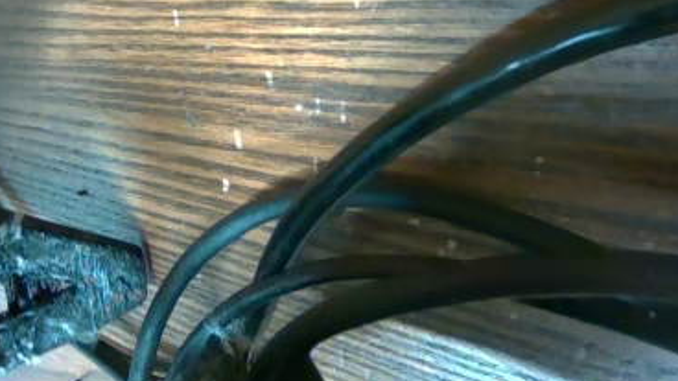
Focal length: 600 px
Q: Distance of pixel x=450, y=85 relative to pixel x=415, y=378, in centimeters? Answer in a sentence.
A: distance from pixel x=415, y=378 to pixel x=450, y=85 is roughly 5.3 centimeters
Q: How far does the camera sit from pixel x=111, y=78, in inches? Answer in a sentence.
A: The distance from the camera to pixel x=111, y=78 is 4.4 inches.
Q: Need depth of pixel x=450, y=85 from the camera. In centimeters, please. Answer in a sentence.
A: Looking through the camera, pixel x=450, y=85 is about 7.7 centimeters away.
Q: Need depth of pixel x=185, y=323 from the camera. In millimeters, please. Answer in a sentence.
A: The distance between the lens and pixel x=185, y=323 is 133 millimeters.
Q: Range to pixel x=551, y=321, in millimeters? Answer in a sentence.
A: Pixel x=551, y=321 sits 86 millimeters from the camera.
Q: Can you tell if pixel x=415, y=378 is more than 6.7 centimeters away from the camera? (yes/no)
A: yes
